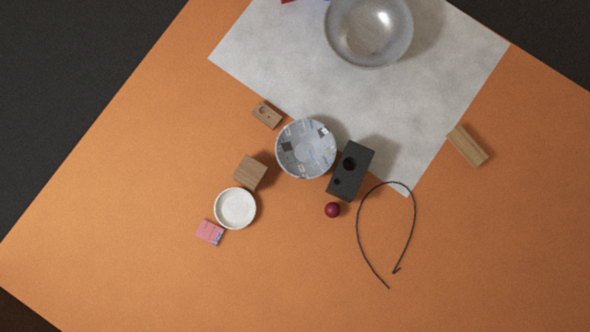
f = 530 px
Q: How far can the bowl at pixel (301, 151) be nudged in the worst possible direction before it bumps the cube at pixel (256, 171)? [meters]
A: 0.023 m.
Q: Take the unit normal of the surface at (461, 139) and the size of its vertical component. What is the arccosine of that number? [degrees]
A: 1°.
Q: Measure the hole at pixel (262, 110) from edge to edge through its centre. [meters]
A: 0.016 m.
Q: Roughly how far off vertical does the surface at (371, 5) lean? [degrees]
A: 43°.
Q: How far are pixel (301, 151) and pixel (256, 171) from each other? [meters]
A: 0.121 m.
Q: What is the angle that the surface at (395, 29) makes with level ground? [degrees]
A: 46°.
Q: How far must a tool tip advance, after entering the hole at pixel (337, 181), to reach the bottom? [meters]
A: 0.015 m.
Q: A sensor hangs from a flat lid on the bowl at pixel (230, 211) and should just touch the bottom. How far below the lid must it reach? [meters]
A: 0.018 m.
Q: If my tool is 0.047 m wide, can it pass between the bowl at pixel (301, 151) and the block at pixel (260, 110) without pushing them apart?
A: No.
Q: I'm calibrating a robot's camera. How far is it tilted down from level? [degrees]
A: 80°.
